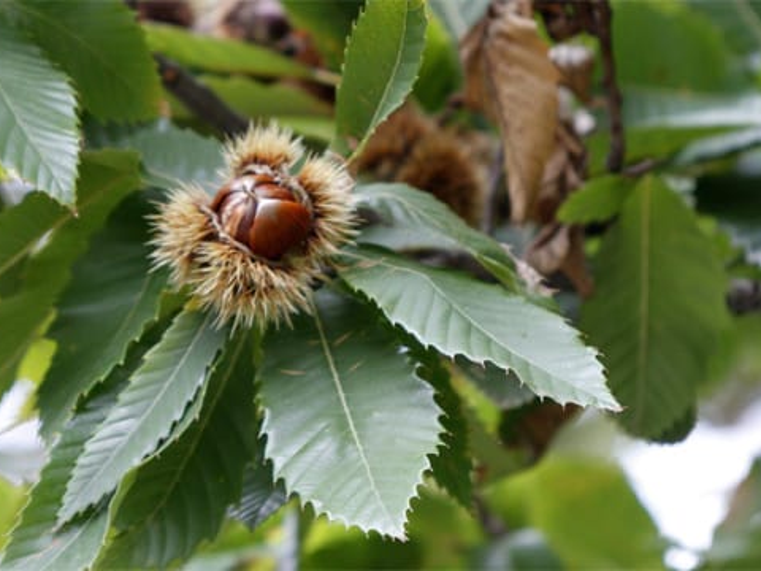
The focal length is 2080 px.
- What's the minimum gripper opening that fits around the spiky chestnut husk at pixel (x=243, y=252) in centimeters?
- about 6.0 cm
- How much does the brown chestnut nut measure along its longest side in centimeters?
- about 3.1 cm
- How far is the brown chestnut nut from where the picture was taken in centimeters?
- about 64.1 cm
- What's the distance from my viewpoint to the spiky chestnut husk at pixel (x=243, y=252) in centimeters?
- about 64.2 cm
